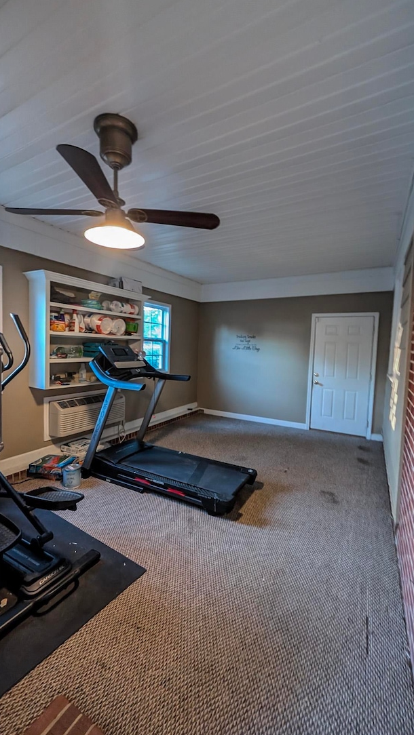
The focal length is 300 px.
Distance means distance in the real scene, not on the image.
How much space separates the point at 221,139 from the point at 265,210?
1062 millimetres

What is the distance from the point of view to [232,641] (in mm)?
1521

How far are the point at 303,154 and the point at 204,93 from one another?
30.8 inches

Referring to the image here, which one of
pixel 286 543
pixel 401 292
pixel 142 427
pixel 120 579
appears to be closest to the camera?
pixel 120 579

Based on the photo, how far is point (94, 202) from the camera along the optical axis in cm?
282

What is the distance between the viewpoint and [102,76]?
4.62 feet

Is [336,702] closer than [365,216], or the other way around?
[336,702]

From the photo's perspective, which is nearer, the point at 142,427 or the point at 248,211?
the point at 248,211

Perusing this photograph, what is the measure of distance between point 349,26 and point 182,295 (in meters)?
4.56

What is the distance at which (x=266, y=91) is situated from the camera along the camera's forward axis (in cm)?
147

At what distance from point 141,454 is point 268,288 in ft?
11.8

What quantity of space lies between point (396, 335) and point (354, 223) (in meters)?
1.41

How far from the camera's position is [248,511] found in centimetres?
271

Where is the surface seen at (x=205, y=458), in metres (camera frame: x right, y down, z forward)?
(-0.02, 1.05, 3.50)

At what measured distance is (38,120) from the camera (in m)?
1.73

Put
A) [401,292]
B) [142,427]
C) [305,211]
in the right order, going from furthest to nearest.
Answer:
[142,427], [401,292], [305,211]

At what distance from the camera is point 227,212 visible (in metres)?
2.85

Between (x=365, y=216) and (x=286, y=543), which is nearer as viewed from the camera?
(x=286, y=543)

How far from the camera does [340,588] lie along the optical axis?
6.14ft

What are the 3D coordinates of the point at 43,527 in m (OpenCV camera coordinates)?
(-1.11, 1.09, 2.09)

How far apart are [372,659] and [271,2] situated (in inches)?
110

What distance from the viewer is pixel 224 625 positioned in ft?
5.28

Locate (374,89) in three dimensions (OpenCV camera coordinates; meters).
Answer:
(0.80, -1.34, 1.43)
